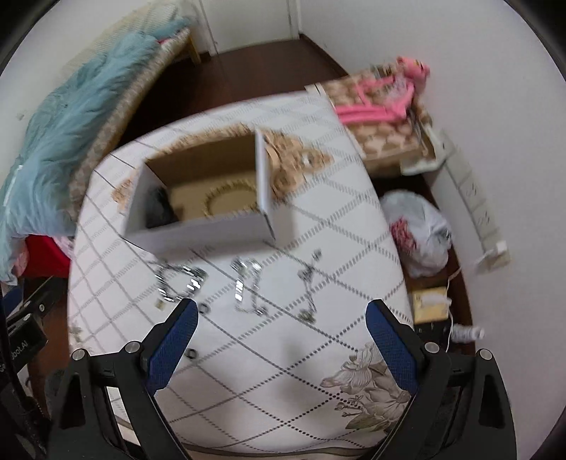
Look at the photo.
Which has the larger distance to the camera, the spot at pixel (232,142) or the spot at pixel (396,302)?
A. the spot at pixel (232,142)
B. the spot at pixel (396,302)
A. the spot at pixel (232,142)

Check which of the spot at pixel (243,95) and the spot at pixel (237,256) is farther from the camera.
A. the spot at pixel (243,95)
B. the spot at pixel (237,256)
A. the spot at pixel (243,95)

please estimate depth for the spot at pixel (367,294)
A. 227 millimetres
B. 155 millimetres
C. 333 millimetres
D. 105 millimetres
A. 227 millimetres

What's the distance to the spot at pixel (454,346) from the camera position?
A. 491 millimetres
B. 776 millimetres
A. 491 millimetres

